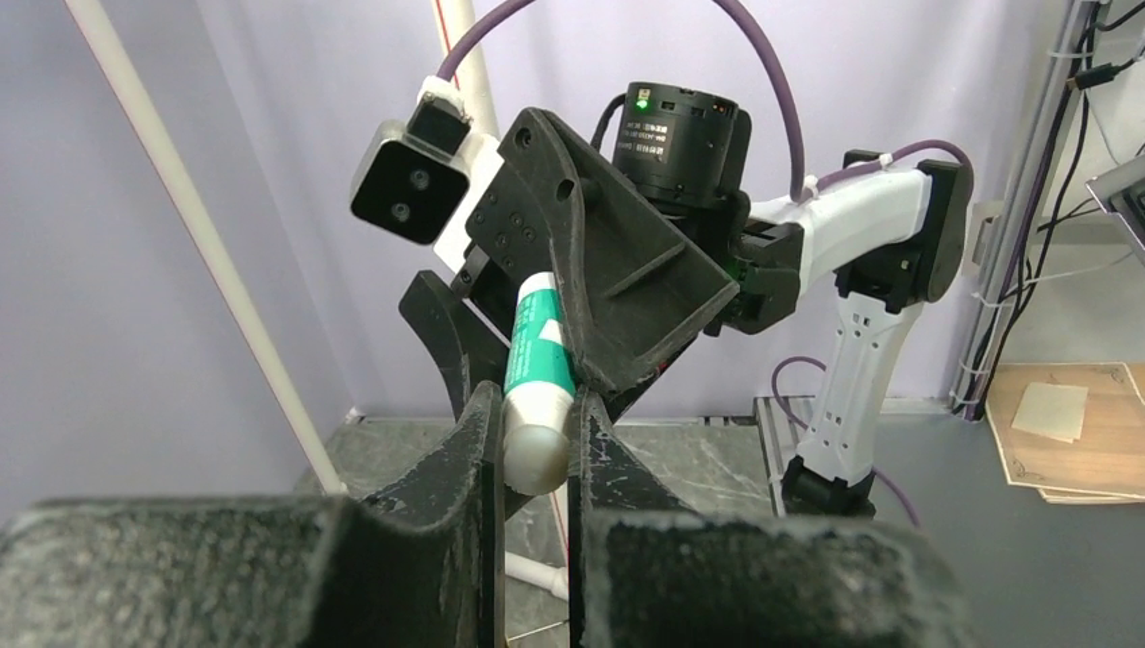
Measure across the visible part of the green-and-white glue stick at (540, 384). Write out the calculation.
Real size ≈ 1.7 cm
Edge pixels: (504, 383), (574, 385)
Apparent size = √((574 − 504)² + (385 − 383)²) = 70 px
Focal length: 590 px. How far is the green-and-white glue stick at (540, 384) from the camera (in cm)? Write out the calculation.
Distance = focal length × real size / apparent size = 590 × 1.7 / 70 = 14.3 cm
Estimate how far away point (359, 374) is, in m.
1.037
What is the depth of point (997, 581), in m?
0.631
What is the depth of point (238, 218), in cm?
81.1
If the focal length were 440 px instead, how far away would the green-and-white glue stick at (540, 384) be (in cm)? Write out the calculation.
Distance = focal length × real size / apparent size = 440 × 1.7 / 70 = 10.7 cm
